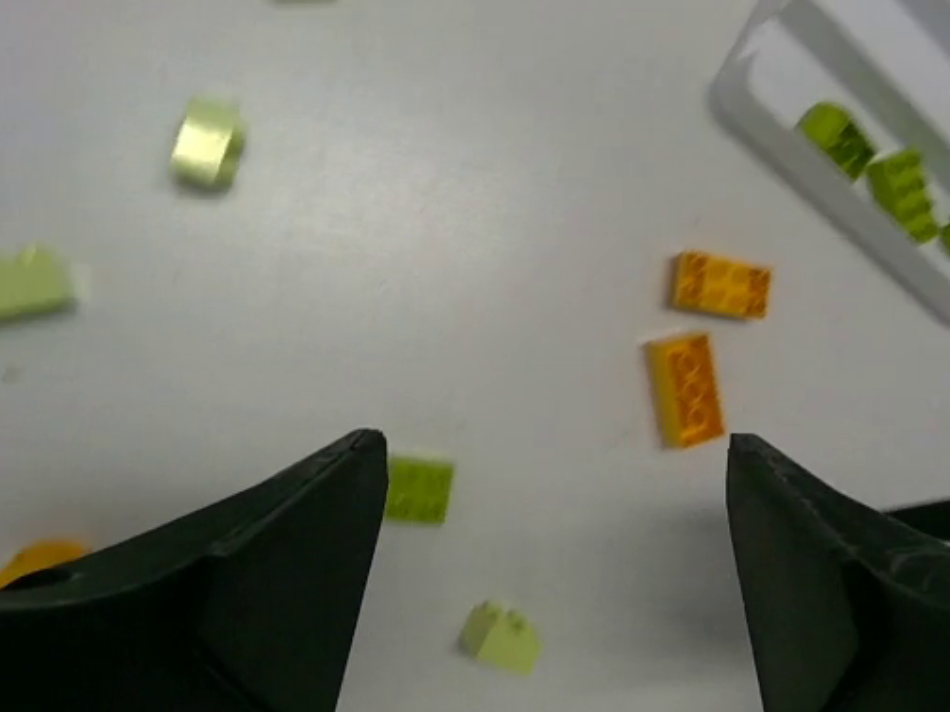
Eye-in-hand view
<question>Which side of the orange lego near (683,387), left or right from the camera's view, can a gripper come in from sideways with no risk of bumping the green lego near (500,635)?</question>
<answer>right</answer>
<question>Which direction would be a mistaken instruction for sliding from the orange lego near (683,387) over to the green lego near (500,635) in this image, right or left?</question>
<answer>right</answer>
